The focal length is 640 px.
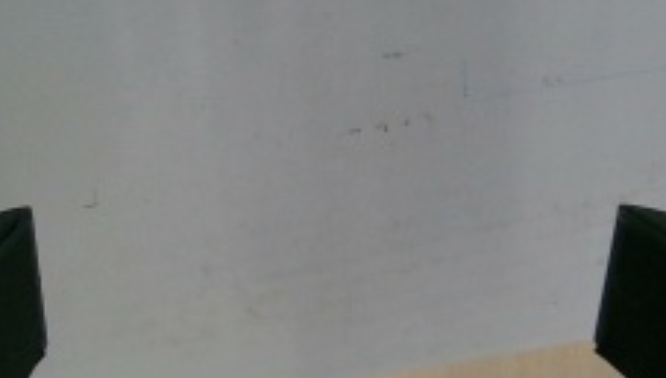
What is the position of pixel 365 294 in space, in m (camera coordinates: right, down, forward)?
(0.013, 0.045, 0.273)

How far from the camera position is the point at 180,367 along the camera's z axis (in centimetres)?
26.9

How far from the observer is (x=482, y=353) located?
295 mm

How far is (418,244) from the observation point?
270mm

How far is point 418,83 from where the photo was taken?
0.247 meters

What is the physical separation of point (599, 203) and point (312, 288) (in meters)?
0.125

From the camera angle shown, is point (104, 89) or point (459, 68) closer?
point (104, 89)

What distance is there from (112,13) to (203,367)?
0.151m

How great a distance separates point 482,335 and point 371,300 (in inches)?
2.19

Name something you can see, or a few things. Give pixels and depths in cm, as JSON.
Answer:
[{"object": "white sheet", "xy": [230, 68], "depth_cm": 23.2}]

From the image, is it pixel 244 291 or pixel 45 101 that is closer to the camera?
pixel 45 101

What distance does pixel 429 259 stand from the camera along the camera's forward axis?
274 millimetres

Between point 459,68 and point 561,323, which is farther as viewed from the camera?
point 561,323

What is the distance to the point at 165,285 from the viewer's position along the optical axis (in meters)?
0.255

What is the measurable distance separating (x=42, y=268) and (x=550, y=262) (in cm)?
21.2

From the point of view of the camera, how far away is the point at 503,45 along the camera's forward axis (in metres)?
0.249

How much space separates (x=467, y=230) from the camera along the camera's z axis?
272 millimetres

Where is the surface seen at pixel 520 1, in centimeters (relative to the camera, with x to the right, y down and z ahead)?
(6.8, -6.9, 24.4)
